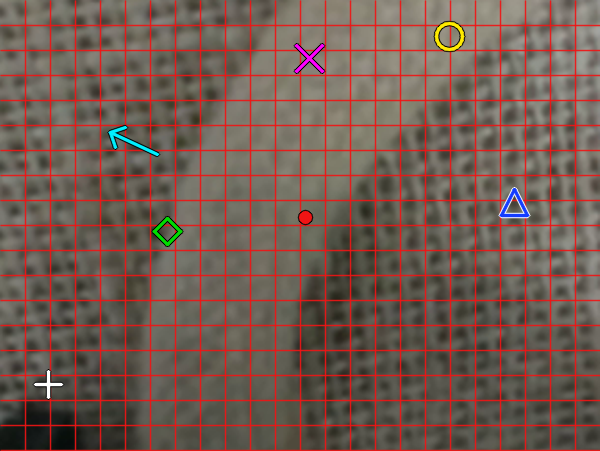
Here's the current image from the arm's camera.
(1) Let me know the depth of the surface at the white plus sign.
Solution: 0.114 metres
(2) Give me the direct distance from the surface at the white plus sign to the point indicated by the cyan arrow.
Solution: 0.025 metres
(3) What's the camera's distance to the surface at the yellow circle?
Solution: 0.101 metres
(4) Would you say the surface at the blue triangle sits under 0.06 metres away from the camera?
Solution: no
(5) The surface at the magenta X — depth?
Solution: 0.102 metres
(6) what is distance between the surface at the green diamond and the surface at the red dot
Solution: 0.013 metres
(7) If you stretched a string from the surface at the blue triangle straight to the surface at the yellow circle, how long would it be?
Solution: 0.017 metres
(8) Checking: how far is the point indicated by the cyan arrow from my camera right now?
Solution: 0.107 metres
